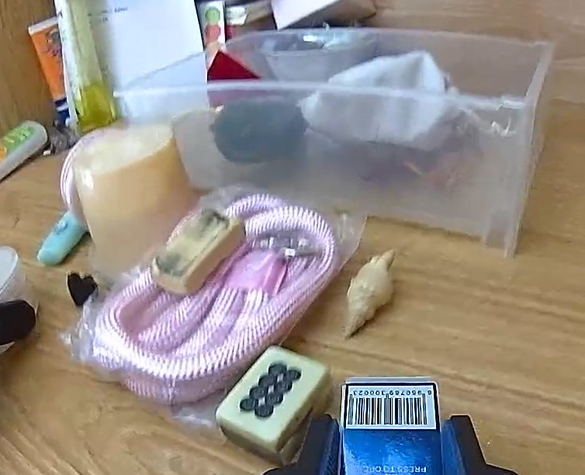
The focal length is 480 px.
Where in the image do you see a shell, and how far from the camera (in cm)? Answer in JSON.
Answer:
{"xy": [371, 295], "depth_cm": 19.0}

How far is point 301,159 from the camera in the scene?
25.8 centimetres

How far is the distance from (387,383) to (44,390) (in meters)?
0.156

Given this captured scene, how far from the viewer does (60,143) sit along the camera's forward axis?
0.458 m

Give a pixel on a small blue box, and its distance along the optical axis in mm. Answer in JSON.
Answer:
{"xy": [392, 473], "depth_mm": 99}

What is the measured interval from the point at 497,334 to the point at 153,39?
16.75 inches

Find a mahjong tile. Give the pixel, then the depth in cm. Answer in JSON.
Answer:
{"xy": [274, 400], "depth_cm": 14.6}

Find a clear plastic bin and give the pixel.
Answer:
(517, 147)

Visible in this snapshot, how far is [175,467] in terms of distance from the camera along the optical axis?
148mm

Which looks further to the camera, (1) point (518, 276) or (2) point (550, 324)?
(1) point (518, 276)

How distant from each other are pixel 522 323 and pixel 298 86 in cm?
15.1

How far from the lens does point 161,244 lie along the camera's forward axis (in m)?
0.227

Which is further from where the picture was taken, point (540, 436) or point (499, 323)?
point (499, 323)

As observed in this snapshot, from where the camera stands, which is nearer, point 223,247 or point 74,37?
point 223,247

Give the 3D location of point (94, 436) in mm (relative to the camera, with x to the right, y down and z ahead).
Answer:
(-80, 72, 163)

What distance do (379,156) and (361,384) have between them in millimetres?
135

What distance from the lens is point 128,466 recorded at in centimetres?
15.1

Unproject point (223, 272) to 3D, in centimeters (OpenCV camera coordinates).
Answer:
(-2.9, 1.4, 20.0)

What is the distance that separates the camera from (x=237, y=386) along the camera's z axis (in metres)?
0.153

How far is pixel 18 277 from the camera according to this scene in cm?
21.2

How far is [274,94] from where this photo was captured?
239 millimetres
